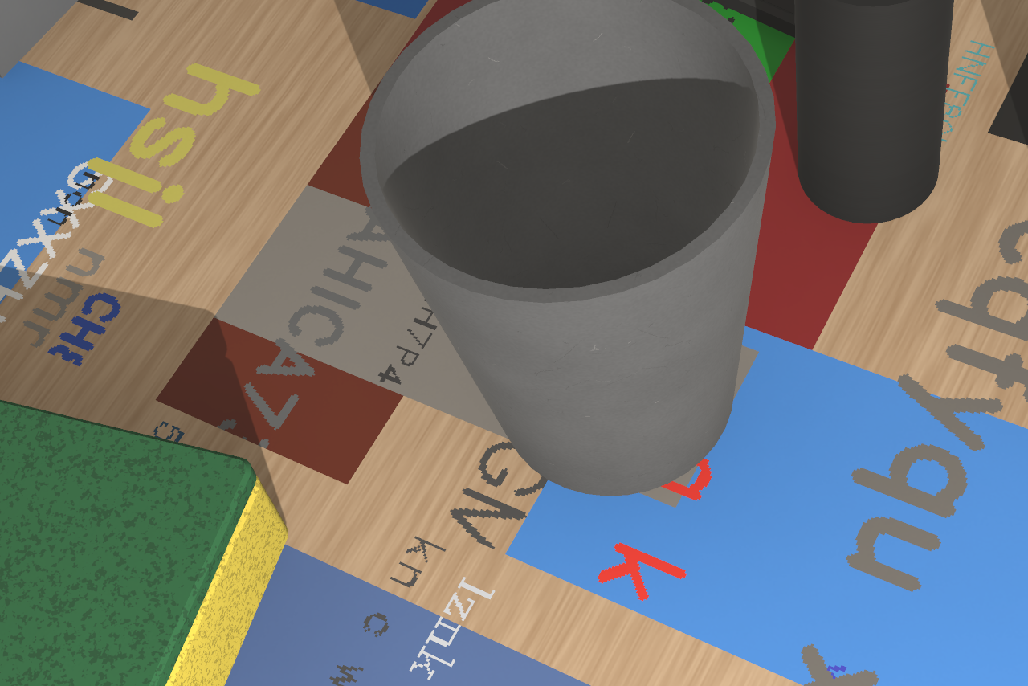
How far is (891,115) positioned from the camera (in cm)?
40.0

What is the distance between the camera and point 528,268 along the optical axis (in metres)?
0.414

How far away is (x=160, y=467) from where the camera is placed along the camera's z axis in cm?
38.7

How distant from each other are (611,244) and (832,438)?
69 millimetres

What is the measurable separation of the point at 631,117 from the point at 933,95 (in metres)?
0.074

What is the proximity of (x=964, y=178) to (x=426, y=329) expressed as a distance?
13.9 centimetres

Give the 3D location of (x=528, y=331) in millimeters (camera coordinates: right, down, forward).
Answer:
(3, -2, 329)

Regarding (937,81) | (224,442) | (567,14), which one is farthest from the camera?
(224,442)

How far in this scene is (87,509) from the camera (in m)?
0.384

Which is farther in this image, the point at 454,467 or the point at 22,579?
the point at 454,467

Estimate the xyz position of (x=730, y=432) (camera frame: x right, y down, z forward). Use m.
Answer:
(0.050, 0.021, 0.410)

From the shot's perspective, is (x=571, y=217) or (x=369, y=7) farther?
(x=369, y=7)

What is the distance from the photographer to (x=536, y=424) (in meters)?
0.375

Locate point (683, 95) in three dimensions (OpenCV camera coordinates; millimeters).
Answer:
(35, -52, 368)

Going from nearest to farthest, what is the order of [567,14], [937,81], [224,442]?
[567,14] → [937,81] → [224,442]

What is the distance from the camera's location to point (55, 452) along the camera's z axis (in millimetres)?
393

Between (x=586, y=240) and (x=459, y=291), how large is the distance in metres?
0.096

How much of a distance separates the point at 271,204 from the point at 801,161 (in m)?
0.139

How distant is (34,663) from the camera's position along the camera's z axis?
1.200 feet

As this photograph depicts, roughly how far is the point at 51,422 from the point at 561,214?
0.411 feet

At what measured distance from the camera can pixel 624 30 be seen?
363 millimetres

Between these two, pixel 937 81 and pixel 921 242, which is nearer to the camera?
pixel 937 81

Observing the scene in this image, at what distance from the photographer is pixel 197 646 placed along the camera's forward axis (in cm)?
37.5
